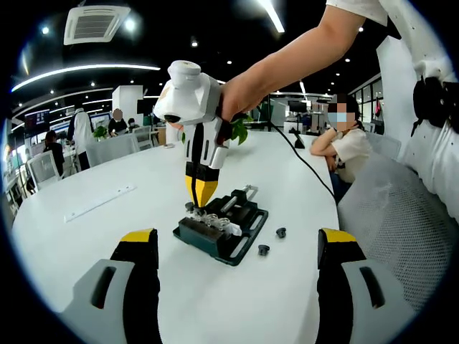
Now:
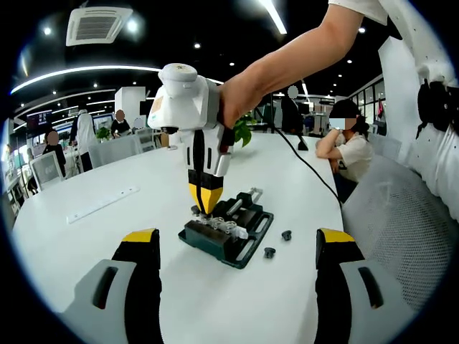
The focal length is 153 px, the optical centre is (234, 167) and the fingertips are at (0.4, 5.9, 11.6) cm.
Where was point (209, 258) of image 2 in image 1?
[203, 255]
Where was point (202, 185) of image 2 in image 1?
[197, 177]
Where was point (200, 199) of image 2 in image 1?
[194, 191]
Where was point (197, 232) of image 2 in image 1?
[191, 229]
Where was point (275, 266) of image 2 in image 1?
[269, 264]
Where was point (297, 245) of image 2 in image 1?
[292, 243]
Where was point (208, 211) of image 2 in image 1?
[201, 204]
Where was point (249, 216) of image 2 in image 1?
[243, 213]
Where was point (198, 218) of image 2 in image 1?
[192, 215]
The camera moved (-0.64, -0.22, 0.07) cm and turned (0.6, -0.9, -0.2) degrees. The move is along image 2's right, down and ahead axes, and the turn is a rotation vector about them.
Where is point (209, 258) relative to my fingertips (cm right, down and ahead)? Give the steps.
In image 1: (203, 255)
Lens distortion: too large to triangulate
Estimated depth: about 21.0 cm
Right of the camera: about -4.0 cm
Down from the camera: about 14.4 cm
From the fingertips = (right, down, depth) - fingertips = (-4.0, 14.4, 21.0) - (0.4, 5.9, 11.6) = (-4.4, 8.5, 9.4) cm
Would closing now pinch that exact spot? no
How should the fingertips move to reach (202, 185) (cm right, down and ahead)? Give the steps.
In image 1: (197, 177)
Lens distortion: small
With the camera's turn undone = (197, 177) rotated by (-0.6, 0.9, 0.2) degrees = (199, 178)
Parallax in y = 178 - 185 = -7 px, too small to triangulate
Estimated depth: about 21.0 cm
Right of the camera = (x - centre x) * depth / focal length = (202 - 234) * 21.0 / 153 = -4.4 cm
Down from the camera = (y - centre y) * depth / focal length = (185 - 167) * 21.0 / 153 = 2.5 cm
From the fingertips = (right, down, depth) - fingertips = (-4.4, 2.5, 21.0) - (0.4, 5.9, 11.6) = (-4.8, -3.4, 9.4) cm
Would closing now pinch that exact spot? no
